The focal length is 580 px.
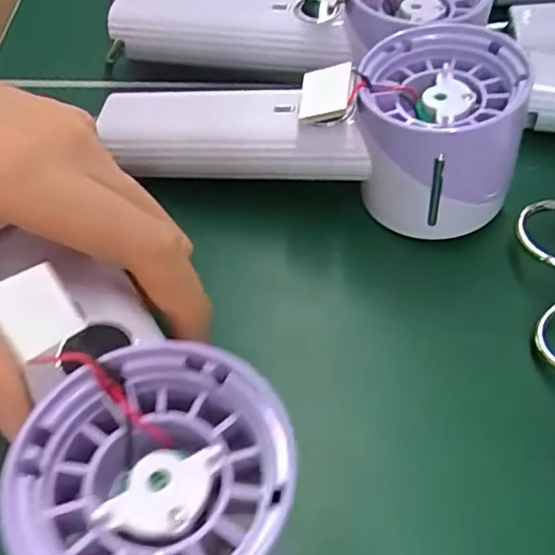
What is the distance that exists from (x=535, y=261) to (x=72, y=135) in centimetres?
18.2

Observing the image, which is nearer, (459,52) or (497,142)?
(497,142)

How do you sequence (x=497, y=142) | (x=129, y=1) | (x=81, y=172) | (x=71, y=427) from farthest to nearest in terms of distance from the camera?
(x=129, y=1)
(x=497, y=142)
(x=81, y=172)
(x=71, y=427)

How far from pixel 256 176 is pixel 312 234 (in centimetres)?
3.8

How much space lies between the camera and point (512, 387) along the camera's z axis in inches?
8.89

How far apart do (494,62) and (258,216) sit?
0.12m

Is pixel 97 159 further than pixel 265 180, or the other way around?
pixel 265 180

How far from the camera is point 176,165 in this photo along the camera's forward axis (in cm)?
24.8

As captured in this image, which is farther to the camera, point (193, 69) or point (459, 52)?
point (193, 69)

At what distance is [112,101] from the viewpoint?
0.895 feet

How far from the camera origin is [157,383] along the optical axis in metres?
0.15

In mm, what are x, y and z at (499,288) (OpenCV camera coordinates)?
(92, 4, 240)

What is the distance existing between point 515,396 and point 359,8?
0.18m

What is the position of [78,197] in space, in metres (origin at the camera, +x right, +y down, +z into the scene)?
(-0.055, -0.022, 0.160)

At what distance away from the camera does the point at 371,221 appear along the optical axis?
0.26m

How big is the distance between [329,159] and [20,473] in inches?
6.30

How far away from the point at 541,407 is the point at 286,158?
138 millimetres

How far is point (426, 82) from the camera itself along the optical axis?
234 mm

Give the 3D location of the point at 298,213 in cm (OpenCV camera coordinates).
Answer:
(0.9, -2.9, 26.4)

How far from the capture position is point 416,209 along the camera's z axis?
0.763 feet

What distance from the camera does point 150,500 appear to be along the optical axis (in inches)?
5.21

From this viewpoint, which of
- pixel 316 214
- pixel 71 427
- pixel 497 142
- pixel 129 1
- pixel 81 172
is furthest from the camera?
pixel 129 1

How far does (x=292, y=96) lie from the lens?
9.73 inches
